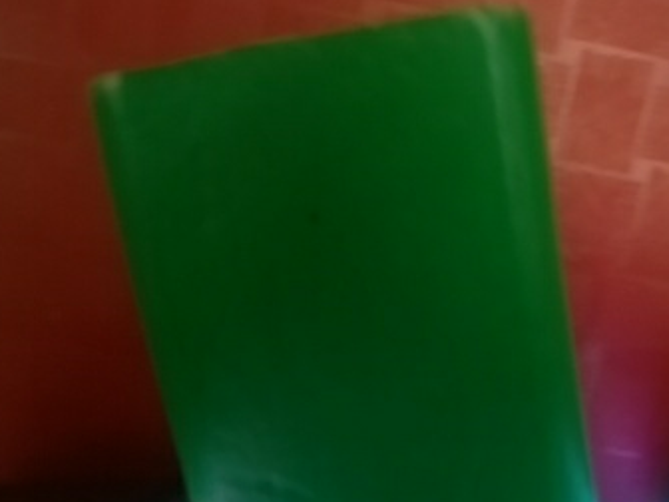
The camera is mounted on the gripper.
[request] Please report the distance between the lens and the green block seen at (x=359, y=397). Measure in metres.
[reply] Approx. 0.056 m.
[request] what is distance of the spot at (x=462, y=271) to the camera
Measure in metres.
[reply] Approx. 0.053 m.
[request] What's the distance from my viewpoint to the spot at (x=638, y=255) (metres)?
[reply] Approx. 0.065 m.
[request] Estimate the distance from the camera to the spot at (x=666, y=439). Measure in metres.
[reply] Approx. 0.067 m.
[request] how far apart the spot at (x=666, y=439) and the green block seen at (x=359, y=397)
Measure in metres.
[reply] Approx. 0.036 m.
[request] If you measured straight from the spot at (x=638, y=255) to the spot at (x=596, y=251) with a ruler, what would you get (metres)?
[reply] Approx. 0.004 m.
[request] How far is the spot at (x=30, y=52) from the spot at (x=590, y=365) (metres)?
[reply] Approx. 0.067 m.
